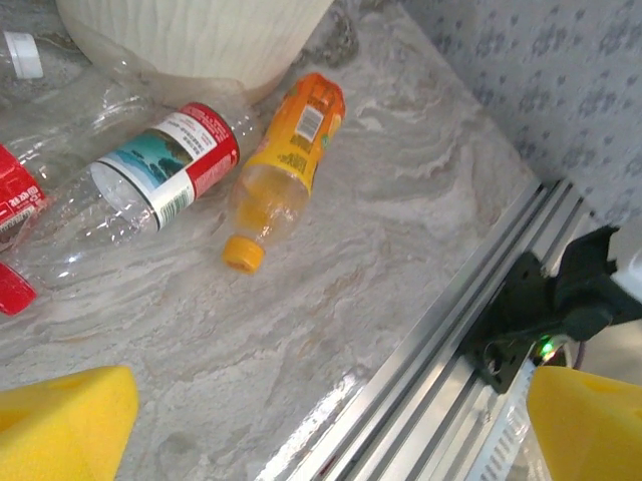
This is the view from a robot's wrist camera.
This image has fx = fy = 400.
Q1. Is the fingertip distance to the red label seen at (21, 194) shorter than 5 inches?
A1. Nope

Q2. Is the fingertip distance to the red cap shorter than 20 inches?
A2. Yep

